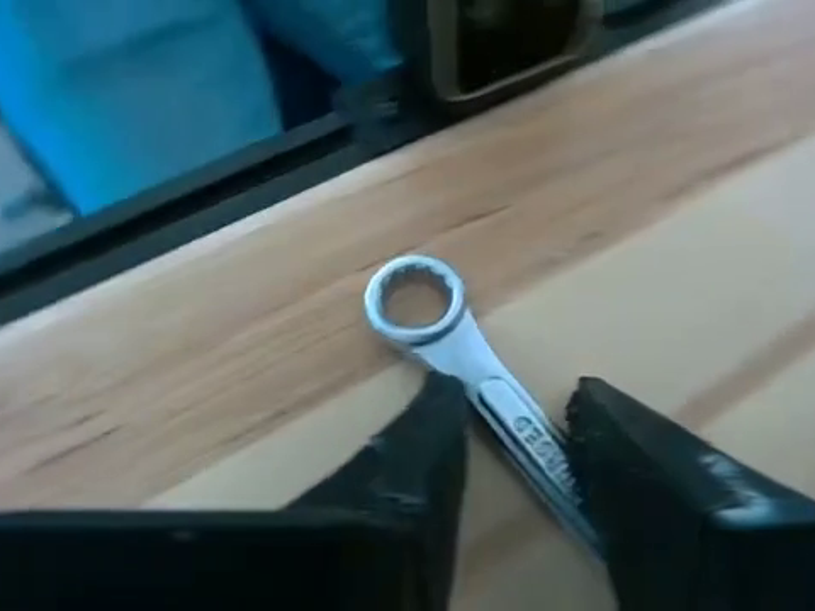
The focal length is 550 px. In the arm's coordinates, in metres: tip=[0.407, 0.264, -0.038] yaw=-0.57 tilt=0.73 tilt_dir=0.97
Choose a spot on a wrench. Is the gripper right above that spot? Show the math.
Wrench: pixel (481, 367)
Spot straight below the gripper: (522, 402)
Offset right in the image ~ -0.009 m
Offset up in the image ~ 0.005 m
Image right, in the arm's axes = (cos(yaw), sin(yaw)) = (cos(-0.57), sin(-0.57)) = (0.842, -0.540)
Image up, in the arm's axes = (-sin(yaw), cos(yaw)) = (0.540, 0.842)
Move = offset right * image right + offset up * image up = -0.009 * (0.842, -0.540) + 0.005 * (0.540, 0.842) = (-0.005, 0.009) m
New position = tip + move = (0.407, 0.264) + (-0.005, 0.009) = (0.402, 0.273) m
Length of the move = sqrt((-0.005)**2 + 0.009**2) = 0.010 m
Lined up (within 0.02 m)? 0.010 < 0.02, so yes
